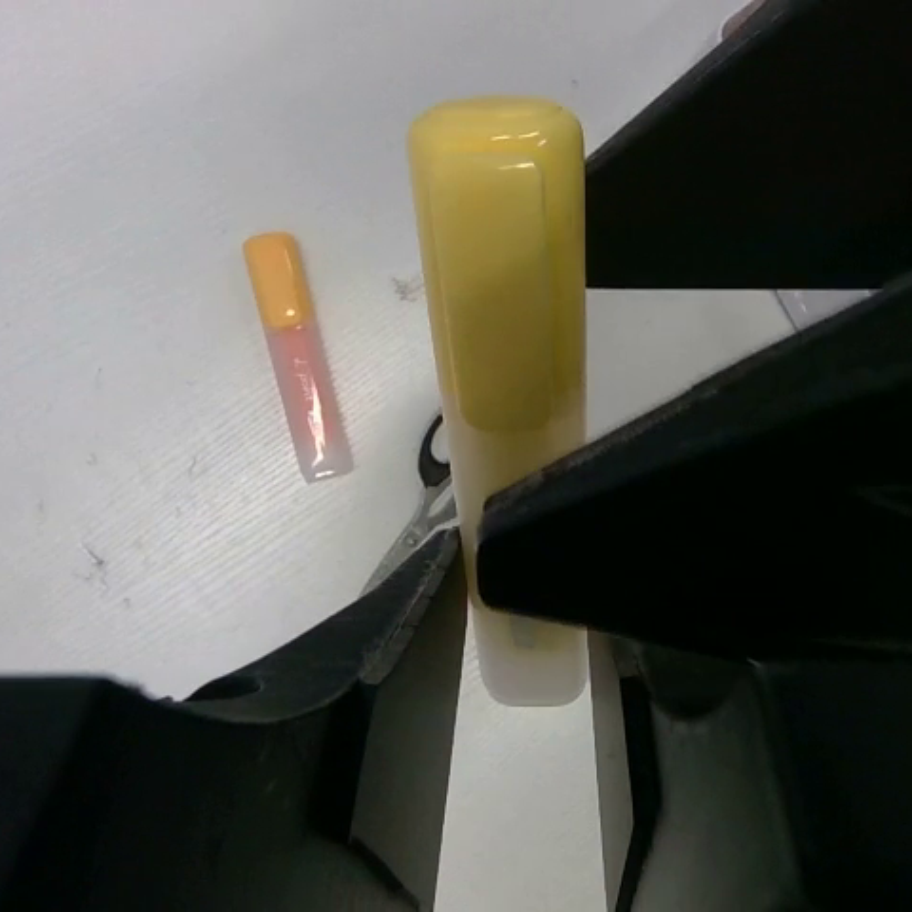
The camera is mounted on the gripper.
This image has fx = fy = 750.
How wide is the orange-capped pink highlighter from the gripper's point of view? Tell me briefly. -> The orange-capped pink highlighter: about 2.4 centimetres.
what is distance between the scissors at (436, 513) and the orange-capped pink highlighter at (274, 265)
Tell me briefly. -> Just about 14.1 centimetres.
Check the length of the orange-capped pink highlighter. Tell me briefly. -> I'd put the orange-capped pink highlighter at 11.7 centimetres.
